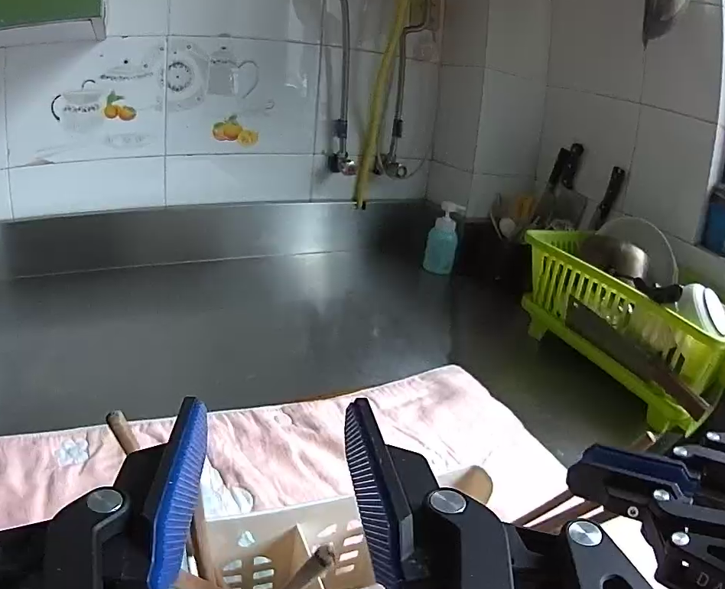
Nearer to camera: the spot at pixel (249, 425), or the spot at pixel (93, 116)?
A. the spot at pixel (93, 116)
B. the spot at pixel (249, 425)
B

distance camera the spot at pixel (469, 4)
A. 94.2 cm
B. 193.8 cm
A

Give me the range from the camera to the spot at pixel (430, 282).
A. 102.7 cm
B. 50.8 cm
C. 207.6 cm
A

